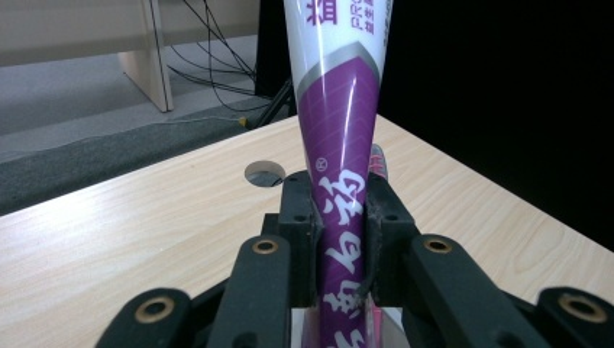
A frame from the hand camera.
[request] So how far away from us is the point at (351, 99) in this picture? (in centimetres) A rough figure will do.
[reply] 9 cm
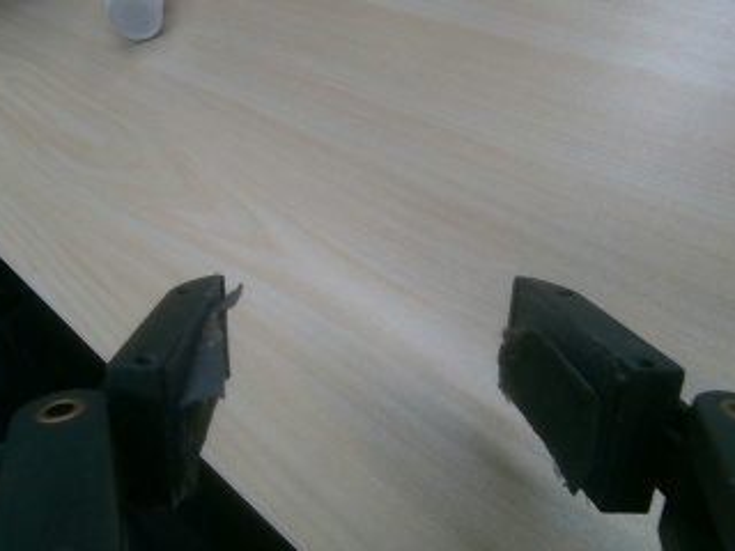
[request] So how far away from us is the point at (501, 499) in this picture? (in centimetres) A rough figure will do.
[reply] 12 cm
